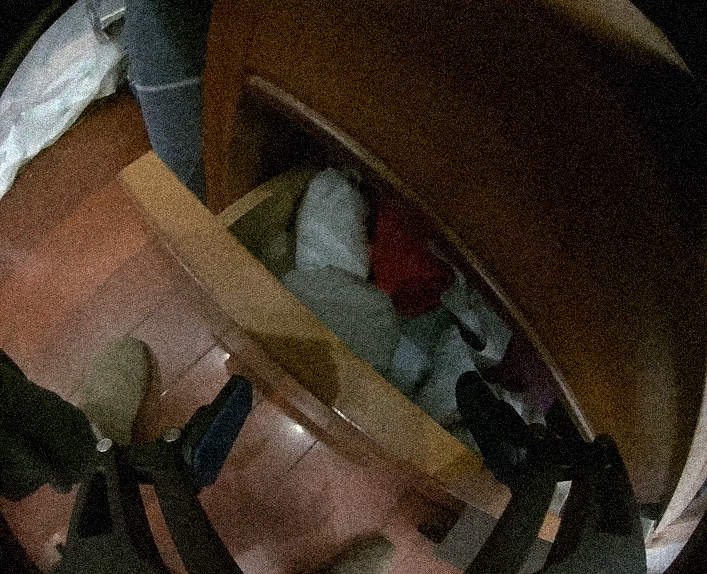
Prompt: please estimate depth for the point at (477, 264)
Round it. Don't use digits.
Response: Ten centimetres.

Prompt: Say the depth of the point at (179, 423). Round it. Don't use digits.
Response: Fourteen centimetres.

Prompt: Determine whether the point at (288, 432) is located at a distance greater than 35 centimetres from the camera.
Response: No.

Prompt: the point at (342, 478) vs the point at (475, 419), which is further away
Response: The point at (342, 478).

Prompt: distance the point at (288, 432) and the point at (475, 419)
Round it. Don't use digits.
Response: Thirteen centimetres.

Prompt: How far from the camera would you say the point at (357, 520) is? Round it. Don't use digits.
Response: Sixteen centimetres.

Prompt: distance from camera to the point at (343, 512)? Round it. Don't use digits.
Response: Sixteen centimetres.

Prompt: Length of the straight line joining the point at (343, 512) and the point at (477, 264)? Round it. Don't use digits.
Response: Twenty centimetres.

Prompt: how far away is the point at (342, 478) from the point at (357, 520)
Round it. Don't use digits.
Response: Four centimetres.

